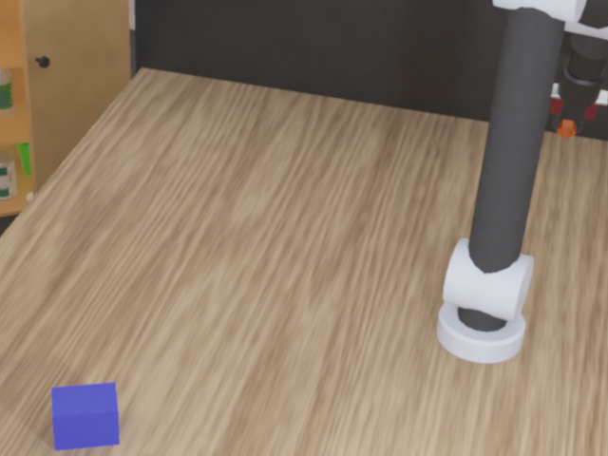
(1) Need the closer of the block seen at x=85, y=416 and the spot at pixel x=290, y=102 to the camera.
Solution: block seen at x=85, y=416
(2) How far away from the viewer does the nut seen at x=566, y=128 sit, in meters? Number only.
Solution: 1.84
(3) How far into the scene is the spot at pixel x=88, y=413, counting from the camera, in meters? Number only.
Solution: 1.34
